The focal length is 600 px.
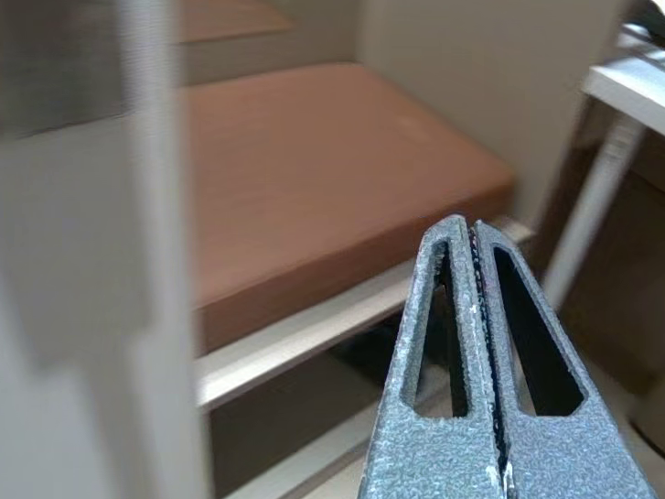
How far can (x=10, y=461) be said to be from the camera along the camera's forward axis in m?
0.397

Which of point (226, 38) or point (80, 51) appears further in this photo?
point (226, 38)

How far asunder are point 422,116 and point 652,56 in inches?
14.68

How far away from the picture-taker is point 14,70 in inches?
10.25

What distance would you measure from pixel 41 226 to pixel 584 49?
722 mm

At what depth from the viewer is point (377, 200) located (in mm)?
807

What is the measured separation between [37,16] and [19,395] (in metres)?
0.226

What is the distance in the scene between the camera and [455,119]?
101.3 cm

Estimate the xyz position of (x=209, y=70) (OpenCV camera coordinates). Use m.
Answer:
(-0.189, -0.284, 0.987)

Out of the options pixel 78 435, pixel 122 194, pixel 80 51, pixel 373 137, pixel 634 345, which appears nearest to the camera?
pixel 80 51

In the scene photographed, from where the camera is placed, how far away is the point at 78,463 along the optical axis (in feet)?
1.432

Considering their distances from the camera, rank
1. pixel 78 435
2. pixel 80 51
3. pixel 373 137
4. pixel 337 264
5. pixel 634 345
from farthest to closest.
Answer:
pixel 634 345 > pixel 373 137 > pixel 337 264 > pixel 78 435 > pixel 80 51

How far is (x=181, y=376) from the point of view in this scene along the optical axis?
1.506 ft

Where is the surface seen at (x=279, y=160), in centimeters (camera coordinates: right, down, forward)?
(-6.9, -12.2, 84.4)

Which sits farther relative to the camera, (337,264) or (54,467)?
(337,264)

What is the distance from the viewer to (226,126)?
89.2 centimetres

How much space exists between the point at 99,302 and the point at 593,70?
2.269ft

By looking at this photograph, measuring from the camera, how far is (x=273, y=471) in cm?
95.4

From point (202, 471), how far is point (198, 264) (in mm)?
220

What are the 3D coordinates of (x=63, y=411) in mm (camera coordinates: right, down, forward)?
(-168, 104, 402)

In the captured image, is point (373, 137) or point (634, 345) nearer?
point (373, 137)

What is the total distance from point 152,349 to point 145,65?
0.654ft

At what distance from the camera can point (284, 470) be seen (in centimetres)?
95.9
